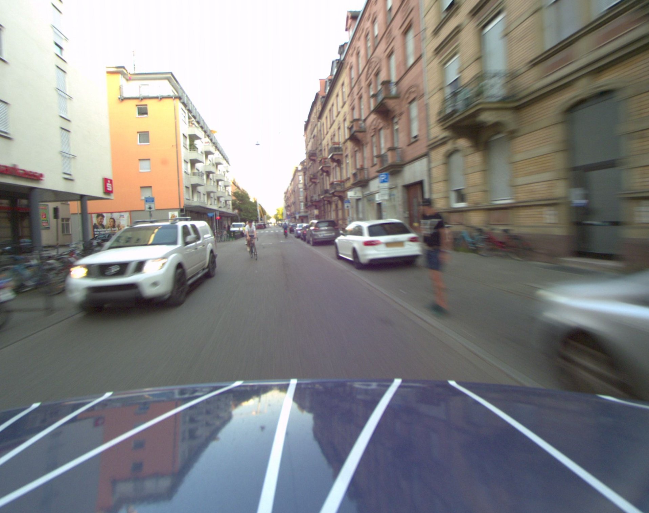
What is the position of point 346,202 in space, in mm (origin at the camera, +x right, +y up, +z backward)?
(1751, 4705, -26323)

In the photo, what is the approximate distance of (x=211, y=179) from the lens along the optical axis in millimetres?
42776

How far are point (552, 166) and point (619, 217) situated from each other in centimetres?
191

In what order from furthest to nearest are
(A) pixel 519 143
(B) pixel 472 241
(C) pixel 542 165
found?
(B) pixel 472 241
(A) pixel 519 143
(C) pixel 542 165

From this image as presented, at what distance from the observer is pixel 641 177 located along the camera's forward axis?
6.32 meters

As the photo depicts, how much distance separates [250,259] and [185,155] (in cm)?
2188

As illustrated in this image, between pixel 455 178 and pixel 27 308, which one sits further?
pixel 455 178

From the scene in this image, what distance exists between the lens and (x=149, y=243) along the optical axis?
742cm

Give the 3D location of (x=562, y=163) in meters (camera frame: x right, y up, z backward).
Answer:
(5.63, 2.27, -7.80)

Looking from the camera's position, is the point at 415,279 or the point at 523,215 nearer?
the point at 415,279

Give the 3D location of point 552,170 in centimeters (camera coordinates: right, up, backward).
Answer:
(556, 217, -805)

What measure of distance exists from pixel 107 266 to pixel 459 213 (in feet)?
37.0

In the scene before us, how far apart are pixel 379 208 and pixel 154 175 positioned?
2248 cm

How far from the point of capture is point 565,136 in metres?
7.69

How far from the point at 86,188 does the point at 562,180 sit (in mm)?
18685

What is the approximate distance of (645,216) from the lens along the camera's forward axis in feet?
20.9

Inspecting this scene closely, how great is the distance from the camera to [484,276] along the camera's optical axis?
7.98 meters

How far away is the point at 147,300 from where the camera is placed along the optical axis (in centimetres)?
514

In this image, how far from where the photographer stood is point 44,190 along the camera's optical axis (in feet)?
37.0

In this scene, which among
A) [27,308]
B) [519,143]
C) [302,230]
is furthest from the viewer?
[302,230]

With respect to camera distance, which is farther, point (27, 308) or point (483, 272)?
point (483, 272)

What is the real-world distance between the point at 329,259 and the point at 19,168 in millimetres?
12272

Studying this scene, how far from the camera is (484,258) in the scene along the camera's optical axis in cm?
1026
